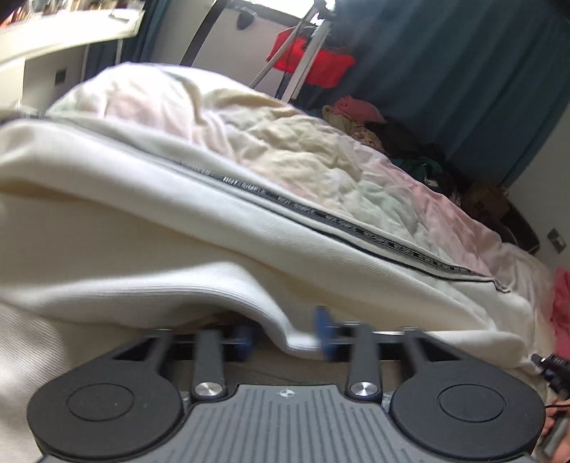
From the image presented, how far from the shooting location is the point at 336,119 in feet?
4.102

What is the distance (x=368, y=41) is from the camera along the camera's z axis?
118.1cm

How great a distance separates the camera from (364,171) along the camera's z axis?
48.5cm

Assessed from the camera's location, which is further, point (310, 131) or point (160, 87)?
point (310, 131)

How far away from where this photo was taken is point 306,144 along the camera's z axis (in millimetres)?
437

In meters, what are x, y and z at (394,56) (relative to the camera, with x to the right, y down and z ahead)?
(0.638, -1.153, 1.207)

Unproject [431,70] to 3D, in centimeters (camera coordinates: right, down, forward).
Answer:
(88.3, -109.0, 119.9)

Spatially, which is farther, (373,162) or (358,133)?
(358,133)

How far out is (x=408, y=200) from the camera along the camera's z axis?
0.479m

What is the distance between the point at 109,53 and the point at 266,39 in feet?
3.451

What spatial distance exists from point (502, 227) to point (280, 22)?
181.7 centimetres

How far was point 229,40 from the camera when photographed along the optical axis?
1.352m

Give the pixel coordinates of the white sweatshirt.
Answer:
(150, 227)

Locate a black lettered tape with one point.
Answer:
[341,222]

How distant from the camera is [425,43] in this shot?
1100mm

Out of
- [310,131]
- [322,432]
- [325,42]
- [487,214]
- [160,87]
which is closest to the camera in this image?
[322,432]

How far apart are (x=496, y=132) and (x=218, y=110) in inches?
75.87

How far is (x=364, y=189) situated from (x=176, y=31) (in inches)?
70.31

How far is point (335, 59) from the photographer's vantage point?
101.1 centimetres

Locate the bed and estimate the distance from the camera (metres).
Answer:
[356, 157], 0.508 metres
